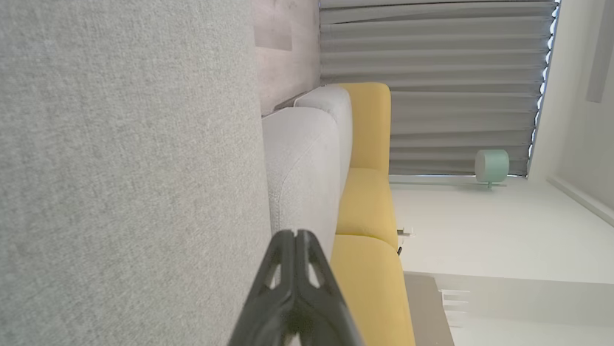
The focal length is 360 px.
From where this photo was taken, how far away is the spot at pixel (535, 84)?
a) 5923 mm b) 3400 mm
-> b
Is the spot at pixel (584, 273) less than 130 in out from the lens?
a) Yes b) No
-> a
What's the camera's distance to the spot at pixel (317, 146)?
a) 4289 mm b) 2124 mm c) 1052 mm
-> c
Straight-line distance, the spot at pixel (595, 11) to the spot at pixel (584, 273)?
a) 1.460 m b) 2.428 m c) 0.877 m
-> b
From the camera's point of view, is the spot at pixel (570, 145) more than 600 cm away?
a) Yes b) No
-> b
